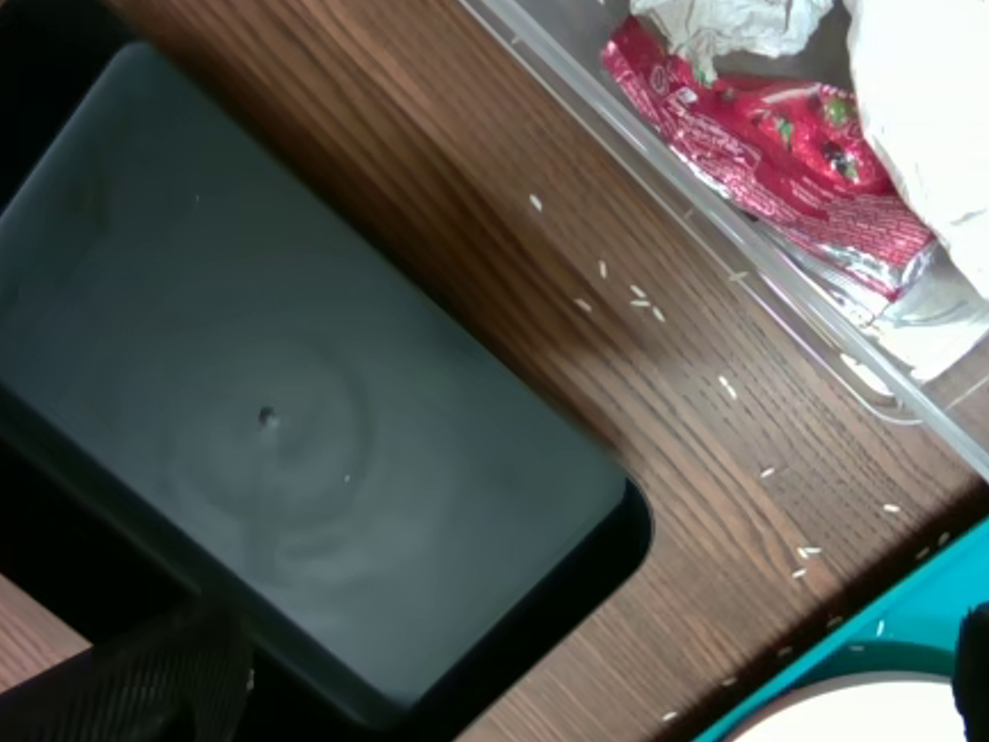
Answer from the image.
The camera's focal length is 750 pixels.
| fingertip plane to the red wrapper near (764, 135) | 0.17m |
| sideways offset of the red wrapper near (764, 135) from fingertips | 0.05m right |
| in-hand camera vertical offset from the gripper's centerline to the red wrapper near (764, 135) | 0.04m up |
